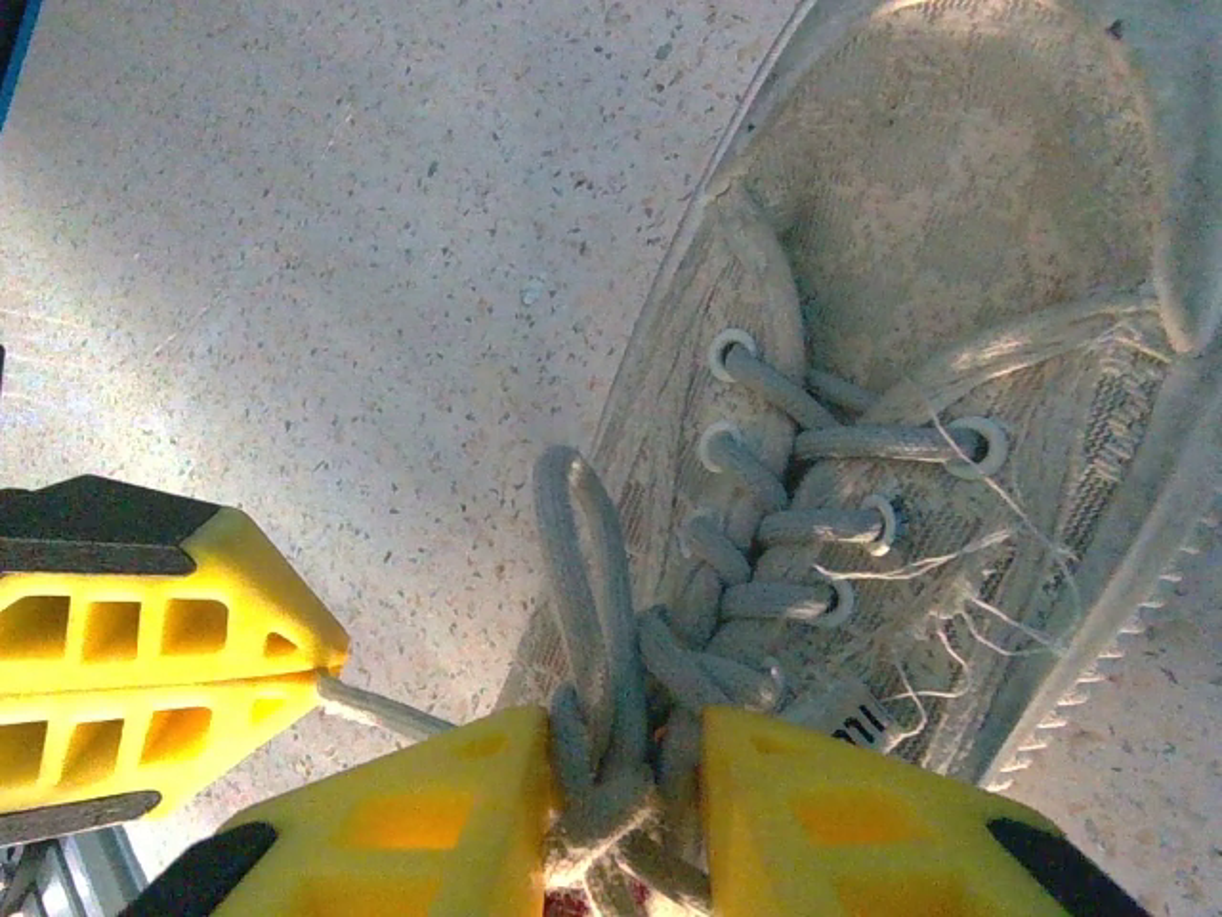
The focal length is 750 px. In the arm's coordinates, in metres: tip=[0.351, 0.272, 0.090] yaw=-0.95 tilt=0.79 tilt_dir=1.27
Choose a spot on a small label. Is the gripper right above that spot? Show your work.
Small label: pixel (846, 711)
Where the gripper would land: (624, 743)
Error right in the image ≈ 0.019 m
Error up in the image ≈ 0.001 m
Image right, in the arm's axes = (cos(yaw), sin(yaw)) = (cos(-0.95), sin(-0.95)) = (0.582, -0.813)
Image up, in the arm's axes = (-sin(yaw), cos(yaw)) = (0.813, 0.582)
Move = error right × image right + error up × image up = 0.019 × (0.582, -0.813) + 0.001 × (0.813, 0.582) = (0.012, -0.015) m
Target = tip + move = (0.351, 0.272) + (0.012, -0.015) = (0.363, 0.257) m
Distance to move = √(0.012² + (-0.015)²) = 0.019 m
Lined up (within 0.02 m)? 0.019 < 0.02, so yes
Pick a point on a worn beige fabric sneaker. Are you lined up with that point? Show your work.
Worn beige fabric sneaker: pixel (909, 438)
Where the gripper would land: (624, 743)
Error right in the image ≈ 0.031 m
Error up in the image ≈ 0.040 m
Image right, in the arm's axes = (cos(yaw), sin(yaw)) = (cos(-0.95), sin(-0.95)) = (0.582, -0.813)
Image up, in the arm's axes = (-sin(yaw), cos(yaw)) = (0.813, 0.582)
Move = error right × image right + error up × image up = 0.031 × (0.582, -0.813) + 0.040 × (0.813, 0.582) = (0.051, -0.002) m
Target = tip + move = (0.351, 0.272) + (0.051, -0.002) = (0.402, 0.270) m
Distance to move = √(0.051² + (-0.002)²) = 0.051 m
Lined up (within 0.02 m)? 0.051 ≥ 0.02, so no
